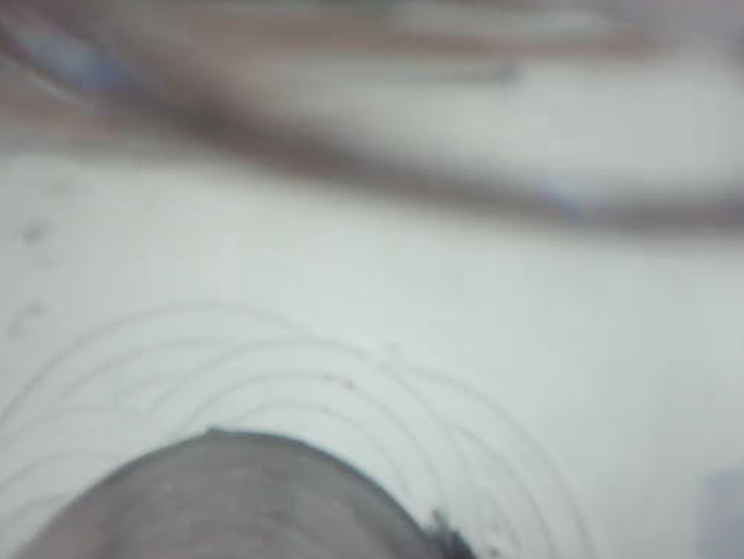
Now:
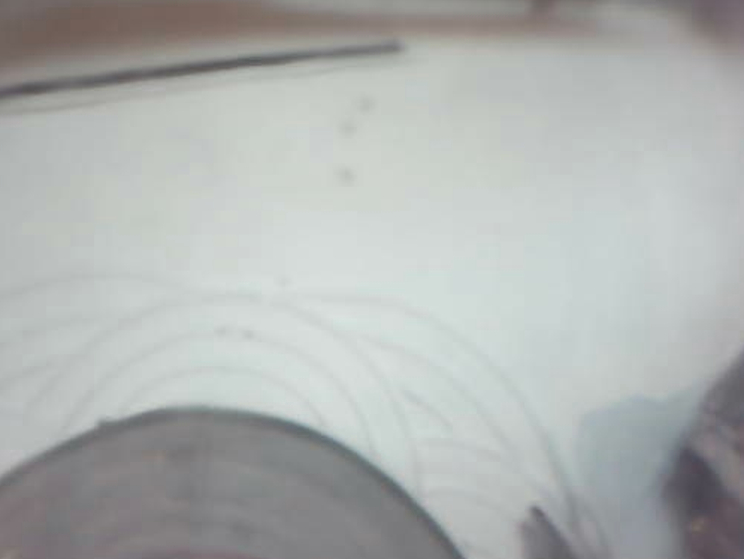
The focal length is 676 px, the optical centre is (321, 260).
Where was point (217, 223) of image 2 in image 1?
[330, 262]
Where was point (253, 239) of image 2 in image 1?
[362, 281]
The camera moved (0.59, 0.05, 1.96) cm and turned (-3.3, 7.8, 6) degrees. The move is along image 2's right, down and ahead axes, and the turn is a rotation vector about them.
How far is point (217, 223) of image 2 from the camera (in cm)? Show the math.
Match in image 1: (330, 262)
Lens distortion: small
Without the rotation = (330, 262) rotated by (3.3, -7.8, -6) degrees = (236, 227)
Disparity in x = 236 − 217 = 19 px
Pixels from centre = 236 − 321 = -85 px
Depth = (focal length × move right − pixels from centre × move ahead) ÷ disparity = (676 × 0.59 − (-85) × 1.96) ÷ 19 = (398.84 − (-166.6)) ÷ 19 = 565.44 ÷ 19 = 29.8 cm
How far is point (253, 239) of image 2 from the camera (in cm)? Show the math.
Match in image 1: (362, 281)
Lens distortion: small
Without the rotation = (362, 281) rotated by (3.3, -7.8, -6) degrees = (270, 242)
Disparity in x = 270 − 253 = 17 px
Pixels from centre = 270 − 321 = -51 px
Depth = (focal length × move right − pixels from centre × move ahead) ÷ disparity = (676 × 0.59 − (-51) × 1.96) ÷ 17 = (398.84 − (-99.96)) ÷ 17 = 498.8 ÷ 17 = 29.3 cm
